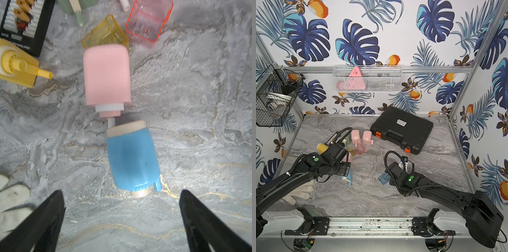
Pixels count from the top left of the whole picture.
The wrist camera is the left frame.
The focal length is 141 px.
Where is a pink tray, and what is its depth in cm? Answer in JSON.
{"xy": [148, 21], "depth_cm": 23.1}
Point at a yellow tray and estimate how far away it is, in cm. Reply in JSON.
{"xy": [106, 33], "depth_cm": 22.9}
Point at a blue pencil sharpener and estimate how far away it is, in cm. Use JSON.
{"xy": [132, 156], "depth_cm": 14.8}
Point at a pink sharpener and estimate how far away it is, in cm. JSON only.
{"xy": [106, 73], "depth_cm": 15.8}
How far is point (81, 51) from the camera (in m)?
0.240
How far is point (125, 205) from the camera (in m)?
0.231
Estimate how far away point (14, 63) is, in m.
0.175
